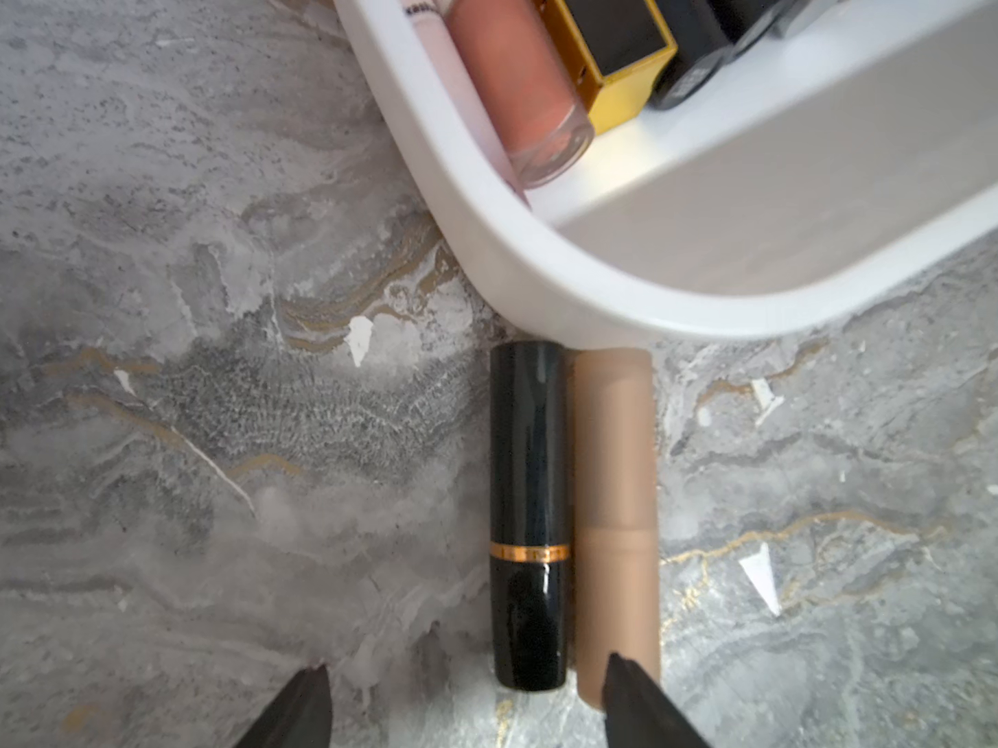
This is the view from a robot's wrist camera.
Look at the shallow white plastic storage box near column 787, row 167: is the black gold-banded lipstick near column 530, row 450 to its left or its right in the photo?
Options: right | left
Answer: left
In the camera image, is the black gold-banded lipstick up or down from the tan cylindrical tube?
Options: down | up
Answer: up
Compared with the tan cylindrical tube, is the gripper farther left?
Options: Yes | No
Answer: Yes
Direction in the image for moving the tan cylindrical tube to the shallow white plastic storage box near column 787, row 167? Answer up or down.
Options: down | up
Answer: up
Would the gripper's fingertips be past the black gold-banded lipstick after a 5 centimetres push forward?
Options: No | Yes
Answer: Yes
